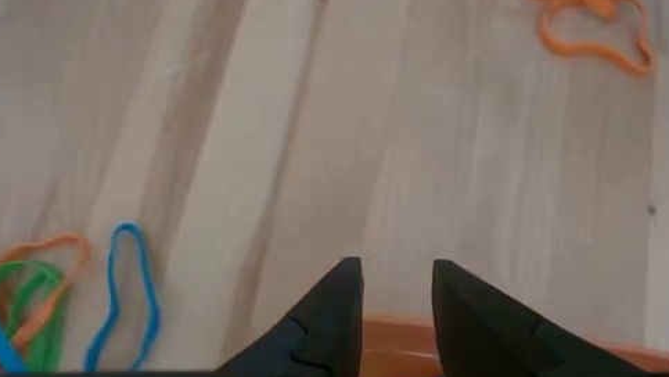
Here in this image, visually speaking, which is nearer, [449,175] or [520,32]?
[449,175]

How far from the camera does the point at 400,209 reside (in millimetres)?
227

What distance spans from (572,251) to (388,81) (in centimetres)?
13.0

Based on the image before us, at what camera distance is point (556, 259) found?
21.5 cm

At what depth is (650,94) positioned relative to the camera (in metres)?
0.236

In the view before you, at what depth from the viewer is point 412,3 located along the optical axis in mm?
260

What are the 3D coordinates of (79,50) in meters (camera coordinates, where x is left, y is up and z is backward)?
(0.144, 0.078, -0.264)

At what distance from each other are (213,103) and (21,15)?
13.1 centimetres

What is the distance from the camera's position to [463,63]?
0.248 m

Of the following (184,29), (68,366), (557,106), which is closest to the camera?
(68,366)

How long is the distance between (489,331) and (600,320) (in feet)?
0.572

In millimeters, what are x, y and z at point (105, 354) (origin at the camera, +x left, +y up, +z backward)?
(109, -79, -216)

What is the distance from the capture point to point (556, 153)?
23.0 cm

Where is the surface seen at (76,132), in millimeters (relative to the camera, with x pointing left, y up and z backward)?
(139, 30, -250)

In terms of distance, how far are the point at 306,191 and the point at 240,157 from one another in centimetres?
4.0

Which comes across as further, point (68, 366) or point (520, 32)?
point (520, 32)

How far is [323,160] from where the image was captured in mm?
237

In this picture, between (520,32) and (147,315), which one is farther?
(520,32)

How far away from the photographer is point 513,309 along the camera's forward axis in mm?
77

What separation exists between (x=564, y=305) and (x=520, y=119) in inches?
3.85

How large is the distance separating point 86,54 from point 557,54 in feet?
0.869

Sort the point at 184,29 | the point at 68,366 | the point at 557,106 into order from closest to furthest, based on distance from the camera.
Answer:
the point at 68,366
the point at 557,106
the point at 184,29

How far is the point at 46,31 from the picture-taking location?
26.9 cm
